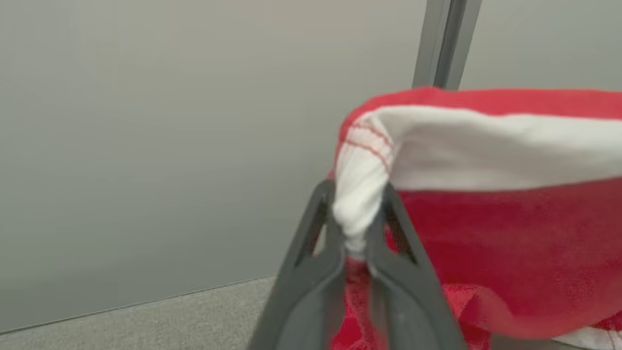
what depth is pixel [178, 203] at
In centimetres, please. Answer in a sentence.
It's about 52.7 centimetres away.
Distance, pixel [42, 245] to pixel [326, 152] (centimetres)? Answer in a sentence.
I get 30.5 centimetres.
How far away from the viewer does pixel [377, 85] sit (centimetres)? Answer in a sentence.
It's about 51.3 centimetres away.
Camera-to-pixel [247, 28] range (centimetres)? Answer in a sentence.
It's roughly 43.3 centimetres from the lens.
How far does the camera sit from pixel [326, 152] (centimetres)? Tell me briefly.
Roughly 54.4 centimetres from the viewpoint.
What's the distance from my viewpoint to pixel [36, 281] (centimetres)? Answer in a sentence.
It's about 53.0 centimetres away.
Estimate how far from the lens pixel [42, 245] is. In centimetres, please. Tell me briefly.
Approximately 50.7 centimetres.
Under 100 centimetres from the camera, pixel [96, 183]?
yep
